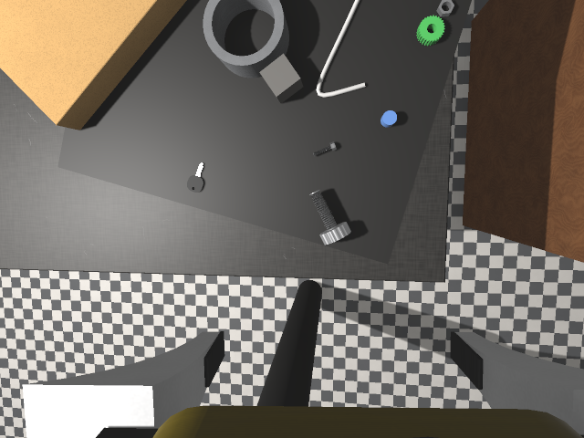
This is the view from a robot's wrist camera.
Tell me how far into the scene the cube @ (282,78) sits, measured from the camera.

41.7 centimeters

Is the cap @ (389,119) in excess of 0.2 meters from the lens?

yes

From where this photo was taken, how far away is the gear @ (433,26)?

41.6 centimeters

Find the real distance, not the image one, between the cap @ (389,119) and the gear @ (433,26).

12.2 centimeters

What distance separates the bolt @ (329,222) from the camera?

43.8 centimeters

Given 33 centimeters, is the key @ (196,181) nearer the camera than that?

no

